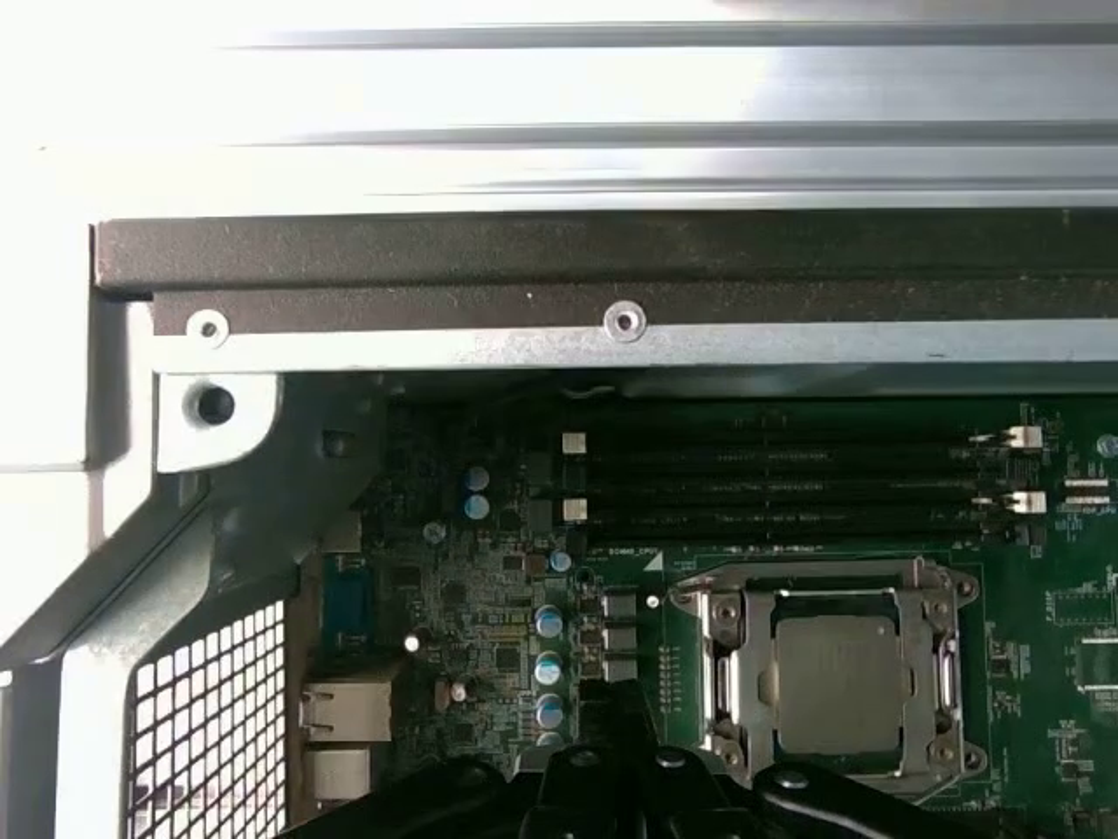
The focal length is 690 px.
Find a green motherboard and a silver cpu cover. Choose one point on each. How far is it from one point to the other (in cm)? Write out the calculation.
Green motherboard: pixel (537, 532), depth ≈ 22.8 cm
Silver cpu cover: pixel (828, 654), depth ≈ 21.8 cm
Offset in the image plane ≈ 10.0 cm
Depth offset = 22.8 - 21.8 = 1.0 cm
Straight-line distance = √(offset in the image plane² + depth offset²) = √(10.0² + 1.0²) = 10.0 cm
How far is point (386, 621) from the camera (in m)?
0.226
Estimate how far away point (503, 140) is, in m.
0.258
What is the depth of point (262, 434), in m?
0.084
